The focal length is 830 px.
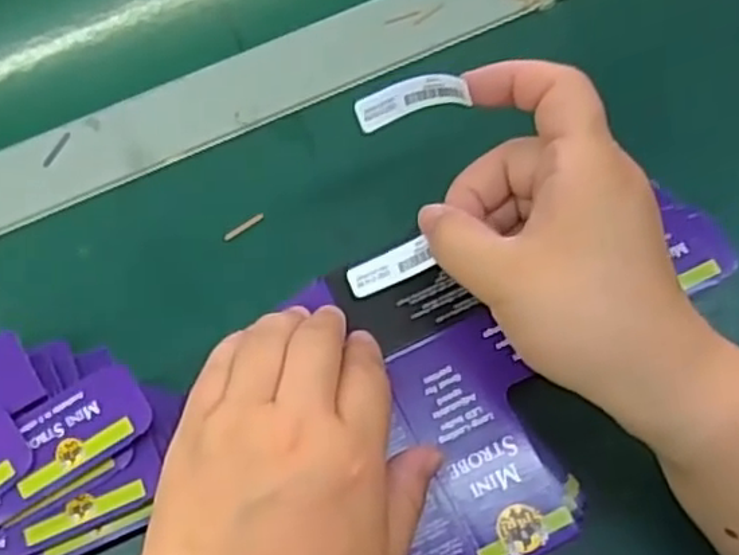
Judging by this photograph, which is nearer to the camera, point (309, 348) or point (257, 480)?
point (257, 480)

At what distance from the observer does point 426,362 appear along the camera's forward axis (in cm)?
34.2

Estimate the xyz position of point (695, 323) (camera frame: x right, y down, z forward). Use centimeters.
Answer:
(11.2, 1.6, 29.0)

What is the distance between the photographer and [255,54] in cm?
42.1

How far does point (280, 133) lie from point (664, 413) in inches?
8.61

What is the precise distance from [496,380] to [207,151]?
0.578 ft

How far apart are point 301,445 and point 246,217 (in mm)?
152

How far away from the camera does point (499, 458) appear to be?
12.89 inches

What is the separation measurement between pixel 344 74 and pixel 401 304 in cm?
13.1

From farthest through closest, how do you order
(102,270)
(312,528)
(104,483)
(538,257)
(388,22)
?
(388,22) → (102,270) → (104,483) → (538,257) → (312,528)

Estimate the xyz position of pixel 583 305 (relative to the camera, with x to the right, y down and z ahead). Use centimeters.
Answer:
(7.1, 0.9, 28.0)

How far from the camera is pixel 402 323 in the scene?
345mm

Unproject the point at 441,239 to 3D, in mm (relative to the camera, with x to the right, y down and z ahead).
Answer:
(26, -14, 307)

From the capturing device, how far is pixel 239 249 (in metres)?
0.386

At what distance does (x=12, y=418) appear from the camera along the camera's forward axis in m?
0.313

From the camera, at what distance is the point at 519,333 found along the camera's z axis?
11.65 inches

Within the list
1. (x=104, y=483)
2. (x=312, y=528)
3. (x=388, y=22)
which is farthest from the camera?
(x=388, y=22)

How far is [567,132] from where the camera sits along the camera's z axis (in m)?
0.295

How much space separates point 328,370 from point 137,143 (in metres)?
0.173

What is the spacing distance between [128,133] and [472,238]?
0.193 meters

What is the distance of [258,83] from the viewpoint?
1.352 ft

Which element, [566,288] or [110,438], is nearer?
[566,288]

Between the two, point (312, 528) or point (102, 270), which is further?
point (102, 270)
